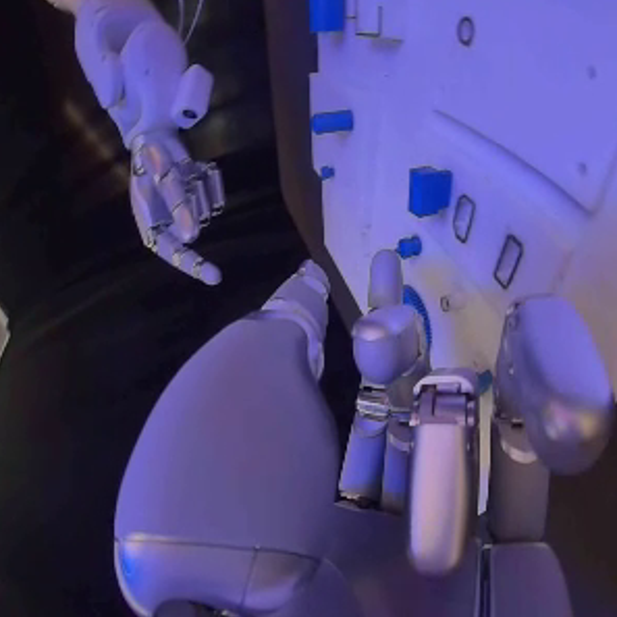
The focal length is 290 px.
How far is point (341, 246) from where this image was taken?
36.8 cm

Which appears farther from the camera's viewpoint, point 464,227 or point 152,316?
point 152,316

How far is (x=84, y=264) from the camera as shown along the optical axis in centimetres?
108.7

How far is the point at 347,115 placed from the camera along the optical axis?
241 mm

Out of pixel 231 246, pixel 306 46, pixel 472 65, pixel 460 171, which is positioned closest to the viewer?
pixel 472 65

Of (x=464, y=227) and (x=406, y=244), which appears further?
(x=406, y=244)

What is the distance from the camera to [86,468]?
589 millimetres

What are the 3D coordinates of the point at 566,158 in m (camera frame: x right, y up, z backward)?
(0.105, 0.054, -0.081)

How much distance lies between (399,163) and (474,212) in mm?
81

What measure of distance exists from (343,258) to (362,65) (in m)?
0.196

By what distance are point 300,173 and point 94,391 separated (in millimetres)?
795

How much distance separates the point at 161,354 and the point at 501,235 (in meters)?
0.863

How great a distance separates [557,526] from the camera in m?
0.115

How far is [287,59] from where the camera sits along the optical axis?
0.408 m

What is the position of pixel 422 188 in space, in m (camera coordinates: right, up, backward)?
(0.065, 0.057, -0.150)

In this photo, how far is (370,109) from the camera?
0.221 metres

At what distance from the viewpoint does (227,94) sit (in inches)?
34.75

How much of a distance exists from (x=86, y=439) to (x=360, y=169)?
2.902 ft

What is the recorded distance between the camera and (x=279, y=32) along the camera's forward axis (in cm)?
41.6

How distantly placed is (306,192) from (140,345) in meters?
0.672

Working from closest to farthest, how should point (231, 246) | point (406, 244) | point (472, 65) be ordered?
point (472, 65)
point (406, 244)
point (231, 246)

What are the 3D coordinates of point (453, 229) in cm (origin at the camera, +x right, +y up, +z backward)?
(9.2, 4.2, -16.4)

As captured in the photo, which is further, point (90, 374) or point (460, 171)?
point (90, 374)
